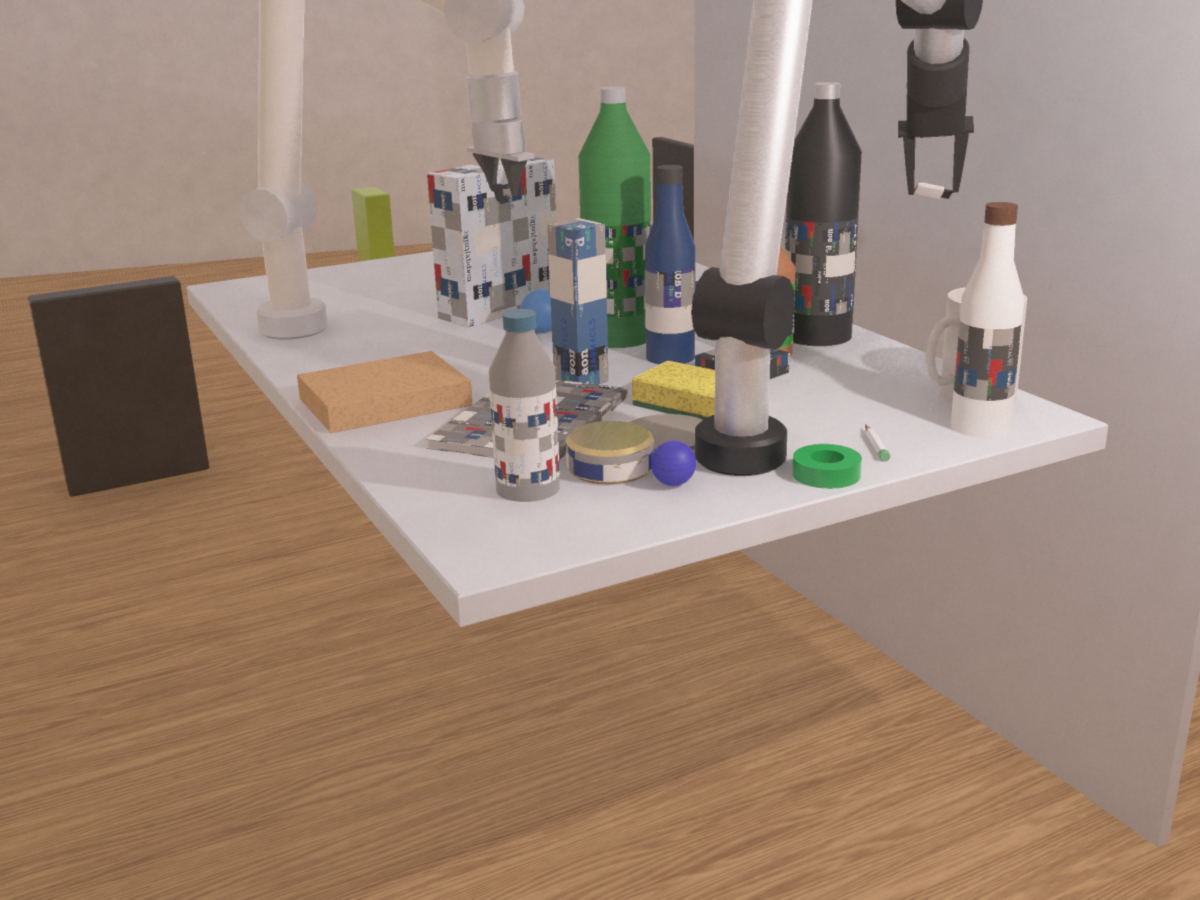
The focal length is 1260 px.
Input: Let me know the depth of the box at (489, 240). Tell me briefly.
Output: Around 1.67 meters.
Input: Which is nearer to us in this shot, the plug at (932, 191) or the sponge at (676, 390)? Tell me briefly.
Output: The sponge is nearer.
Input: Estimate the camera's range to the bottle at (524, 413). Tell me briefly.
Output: Its depth is about 1.14 meters.
